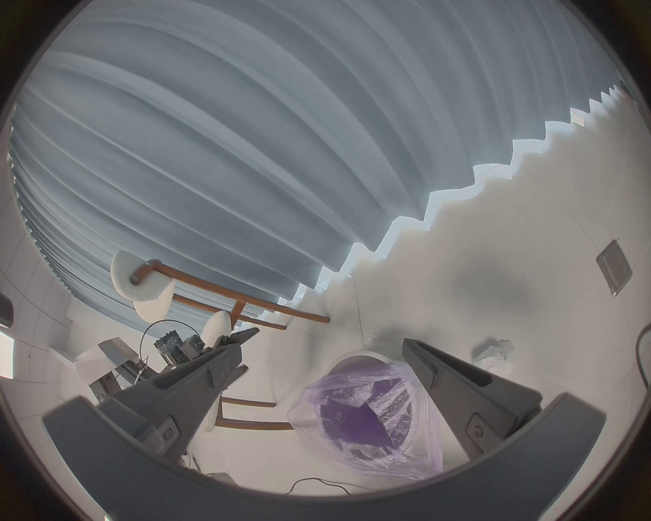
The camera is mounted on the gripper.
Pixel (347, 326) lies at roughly 0.673 metres from the camera.
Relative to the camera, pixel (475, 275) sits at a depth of 0.402 metres.
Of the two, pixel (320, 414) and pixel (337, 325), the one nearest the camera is pixel (320, 414).
